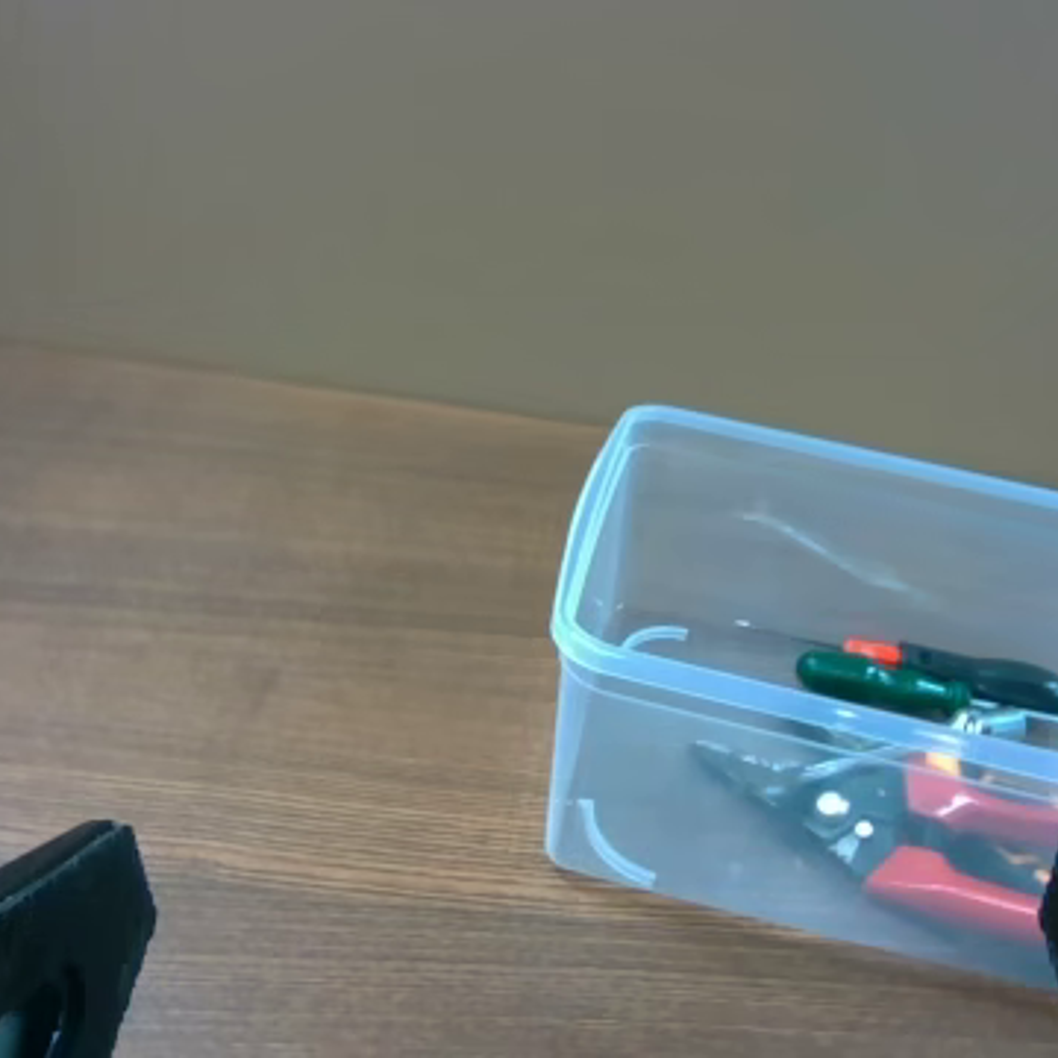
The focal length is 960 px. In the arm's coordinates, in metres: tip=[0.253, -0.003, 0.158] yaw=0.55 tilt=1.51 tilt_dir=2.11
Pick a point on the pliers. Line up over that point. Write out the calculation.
Pliers: pixel (944, 847)
Where the gripper would land: below the picture
Error right in the picture ~ 0.129 m
Error up in the picture ~ 0.140 m
Picture right, in the arm's axes = (cos(yaw), sin(yaw)) = (cos(0.55), sin(0.55)) = (0.853, 0.523)
Picture up, in the arm's axes = (-sin(yaw), cos(yaw)) = (-0.523, 0.853)
Move = error right * picture right + error up * picture up = 0.129 * (0.853, 0.523) + 0.140 * (-0.523, 0.853) = (0.037, 0.187) m
Target = tip + move = (0.253, -0.003) + (0.037, 0.187) = (0.290, 0.184) m
Distance to move = sqrt(0.037**2 + 0.187**2) = 0.191 m
Lined up before moving (within 0.02 m)? 0.191 >= 0.02, so no
